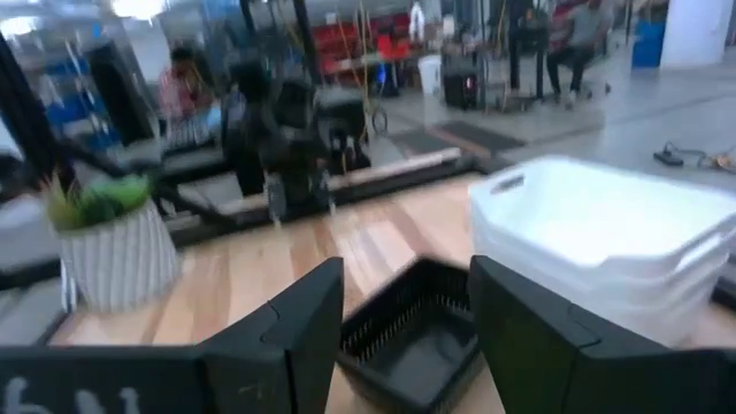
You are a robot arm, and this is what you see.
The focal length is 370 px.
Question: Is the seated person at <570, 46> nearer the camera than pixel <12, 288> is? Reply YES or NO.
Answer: NO

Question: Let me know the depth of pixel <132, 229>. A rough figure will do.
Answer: 53 cm

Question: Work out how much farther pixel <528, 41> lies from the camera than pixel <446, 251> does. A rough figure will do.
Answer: 346 cm

